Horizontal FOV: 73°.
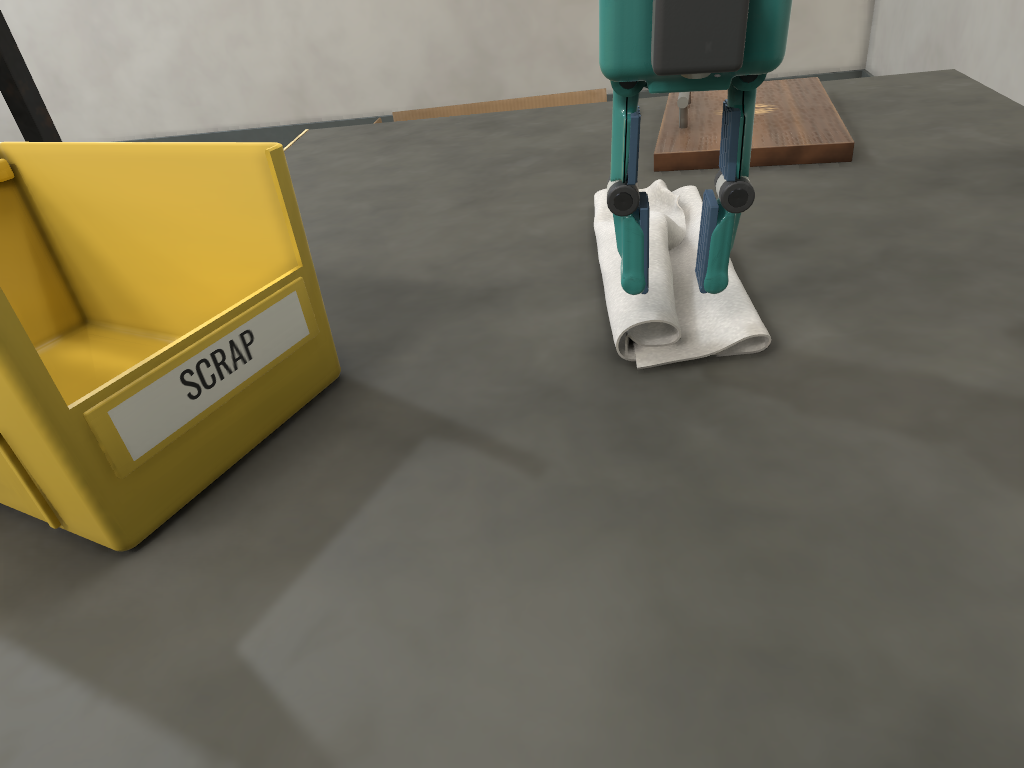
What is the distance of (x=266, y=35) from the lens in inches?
94.37

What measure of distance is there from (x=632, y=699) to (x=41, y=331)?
44.3 centimetres

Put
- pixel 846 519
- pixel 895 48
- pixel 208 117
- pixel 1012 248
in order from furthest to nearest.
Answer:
pixel 208 117
pixel 895 48
pixel 1012 248
pixel 846 519

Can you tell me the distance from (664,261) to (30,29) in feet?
10.061

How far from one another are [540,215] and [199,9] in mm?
2428

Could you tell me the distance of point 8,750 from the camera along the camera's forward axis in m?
0.216

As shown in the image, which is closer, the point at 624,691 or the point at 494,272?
the point at 624,691

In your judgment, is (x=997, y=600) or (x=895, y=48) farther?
(x=895, y=48)

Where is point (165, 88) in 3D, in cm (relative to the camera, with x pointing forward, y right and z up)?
(256.4, -128.3, 109.4)

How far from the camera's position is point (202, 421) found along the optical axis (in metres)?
0.302

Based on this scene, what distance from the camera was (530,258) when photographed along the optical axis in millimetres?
486

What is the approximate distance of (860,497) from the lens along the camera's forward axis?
25.9 centimetres

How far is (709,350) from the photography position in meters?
0.350

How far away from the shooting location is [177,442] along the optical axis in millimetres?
293

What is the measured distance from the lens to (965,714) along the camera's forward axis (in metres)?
0.188

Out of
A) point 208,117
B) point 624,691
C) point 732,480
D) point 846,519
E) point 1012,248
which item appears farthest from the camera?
point 208,117

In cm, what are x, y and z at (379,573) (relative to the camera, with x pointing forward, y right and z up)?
(25.8, -4.9, -7.1)

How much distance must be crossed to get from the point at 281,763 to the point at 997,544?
0.240m

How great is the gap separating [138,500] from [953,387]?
0.351 meters

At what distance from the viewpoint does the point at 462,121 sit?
0.876 metres

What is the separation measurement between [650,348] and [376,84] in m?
2.373

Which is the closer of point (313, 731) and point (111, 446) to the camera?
point (313, 731)

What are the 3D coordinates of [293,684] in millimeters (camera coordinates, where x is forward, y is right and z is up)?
(223, -70, -97)
